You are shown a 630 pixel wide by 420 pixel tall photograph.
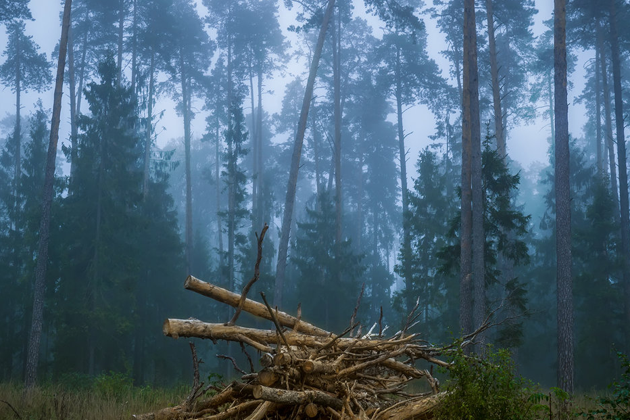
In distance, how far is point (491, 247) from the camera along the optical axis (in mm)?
16368

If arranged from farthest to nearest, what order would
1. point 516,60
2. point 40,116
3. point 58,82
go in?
point 516,60, point 40,116, point 58,82

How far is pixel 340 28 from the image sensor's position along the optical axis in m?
33.1

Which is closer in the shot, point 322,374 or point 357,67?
point 322,374

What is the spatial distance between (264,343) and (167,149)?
64.4 metres

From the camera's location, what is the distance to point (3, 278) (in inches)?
908

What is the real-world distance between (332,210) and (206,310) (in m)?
9.16

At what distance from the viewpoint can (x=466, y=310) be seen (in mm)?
14765

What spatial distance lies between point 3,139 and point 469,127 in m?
55.1

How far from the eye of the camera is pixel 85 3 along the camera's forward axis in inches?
1115

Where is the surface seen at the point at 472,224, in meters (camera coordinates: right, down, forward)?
(4.72, 0.46, 15.10)

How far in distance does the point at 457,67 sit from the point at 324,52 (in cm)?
967

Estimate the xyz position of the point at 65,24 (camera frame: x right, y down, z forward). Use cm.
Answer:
(-853, -633, 1659)

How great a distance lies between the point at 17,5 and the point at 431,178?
21.9 m

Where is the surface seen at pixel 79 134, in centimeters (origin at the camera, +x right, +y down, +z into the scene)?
(-1070, -340, 2188)

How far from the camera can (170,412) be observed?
6.93 metres

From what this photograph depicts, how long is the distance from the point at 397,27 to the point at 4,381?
73.5 ft

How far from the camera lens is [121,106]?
22552mm

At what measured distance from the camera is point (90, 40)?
29.0 m

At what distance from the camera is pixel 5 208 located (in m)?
29.3

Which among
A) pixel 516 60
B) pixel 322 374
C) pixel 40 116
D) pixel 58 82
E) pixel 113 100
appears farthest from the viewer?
pixel 516 60

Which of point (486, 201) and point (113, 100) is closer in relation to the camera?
point (486, 201)

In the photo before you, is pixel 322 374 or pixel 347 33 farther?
pixel 347 33
